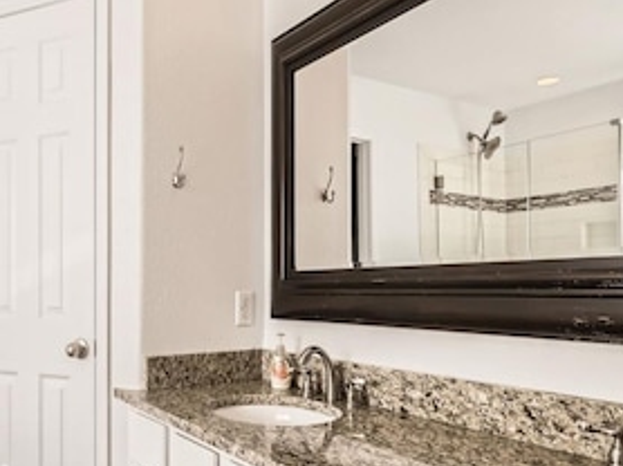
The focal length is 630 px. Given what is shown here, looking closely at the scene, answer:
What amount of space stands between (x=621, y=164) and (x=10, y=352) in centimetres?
192

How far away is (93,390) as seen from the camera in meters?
1.99

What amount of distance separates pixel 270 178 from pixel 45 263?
2.78 feet

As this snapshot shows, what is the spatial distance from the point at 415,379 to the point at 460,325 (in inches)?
8.8

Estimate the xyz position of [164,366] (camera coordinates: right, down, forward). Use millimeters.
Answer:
(-494, 446, 2013)

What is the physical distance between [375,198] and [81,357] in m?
1.08

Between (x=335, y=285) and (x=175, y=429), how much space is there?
2.16 ft

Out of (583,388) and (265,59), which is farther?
(265,59)

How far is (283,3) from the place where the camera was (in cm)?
230

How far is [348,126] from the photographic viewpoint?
6.52 ft

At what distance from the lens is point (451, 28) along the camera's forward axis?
171cm

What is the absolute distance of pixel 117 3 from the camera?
212 centimetres

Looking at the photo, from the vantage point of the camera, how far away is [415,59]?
179 centimetres

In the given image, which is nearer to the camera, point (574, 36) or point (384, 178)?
point (574, 36)

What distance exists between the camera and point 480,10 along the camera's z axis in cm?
164

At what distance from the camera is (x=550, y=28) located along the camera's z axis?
149 cm

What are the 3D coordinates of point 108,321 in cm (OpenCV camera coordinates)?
(-68, 30, 201)

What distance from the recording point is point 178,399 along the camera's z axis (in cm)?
183

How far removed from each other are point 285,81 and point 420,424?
4.04ft

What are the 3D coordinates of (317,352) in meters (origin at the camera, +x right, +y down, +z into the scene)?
(0.01, 0.38, 1.95)

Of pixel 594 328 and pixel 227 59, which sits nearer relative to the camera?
pixel 594 328

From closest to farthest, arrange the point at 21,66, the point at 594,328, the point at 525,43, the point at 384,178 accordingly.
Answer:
the point at 594,328 < the point at 525,43 < the point at 384,178 < the point at 21,66

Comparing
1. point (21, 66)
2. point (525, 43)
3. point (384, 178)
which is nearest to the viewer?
point (525, 43)
